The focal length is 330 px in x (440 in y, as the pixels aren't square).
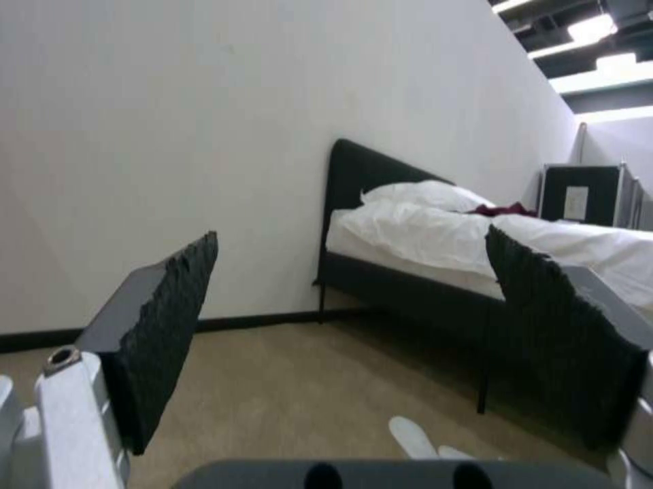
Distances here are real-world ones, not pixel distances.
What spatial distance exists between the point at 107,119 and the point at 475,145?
2808mm

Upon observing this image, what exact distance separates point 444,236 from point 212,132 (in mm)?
1053

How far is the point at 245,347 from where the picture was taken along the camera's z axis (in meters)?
1.445

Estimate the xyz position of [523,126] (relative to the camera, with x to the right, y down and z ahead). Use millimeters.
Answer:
(2171, -984, 3661)

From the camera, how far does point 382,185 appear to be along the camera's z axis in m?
2.142

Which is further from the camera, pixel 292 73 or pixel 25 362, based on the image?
pixel 292 73

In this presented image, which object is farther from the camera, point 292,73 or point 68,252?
point 292,73

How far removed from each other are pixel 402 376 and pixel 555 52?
24.108 ft

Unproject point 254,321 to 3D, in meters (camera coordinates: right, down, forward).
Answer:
(-0.373, 0.295, 1.689)

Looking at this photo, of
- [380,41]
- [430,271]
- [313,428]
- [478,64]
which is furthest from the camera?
[478,64]

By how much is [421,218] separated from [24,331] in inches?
59.46

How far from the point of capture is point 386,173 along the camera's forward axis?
7.098ft

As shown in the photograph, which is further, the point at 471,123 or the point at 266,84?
the point at 471,123

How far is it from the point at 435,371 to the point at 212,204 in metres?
1.162

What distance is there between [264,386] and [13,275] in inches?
34.31

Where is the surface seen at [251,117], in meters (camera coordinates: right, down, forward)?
(-0.367, -0.456, 1.583)

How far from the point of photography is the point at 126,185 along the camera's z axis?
1271 mm

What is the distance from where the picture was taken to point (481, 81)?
9.696ft

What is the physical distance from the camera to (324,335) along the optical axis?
1.752m

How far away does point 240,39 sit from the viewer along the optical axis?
1509 millimetres

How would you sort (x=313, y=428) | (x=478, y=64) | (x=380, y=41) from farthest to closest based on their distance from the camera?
(x=478, y=64) > (x=380, y=41) > (x=313, y=428)

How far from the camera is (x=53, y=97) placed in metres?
1.110

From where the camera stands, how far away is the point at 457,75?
270.0cm
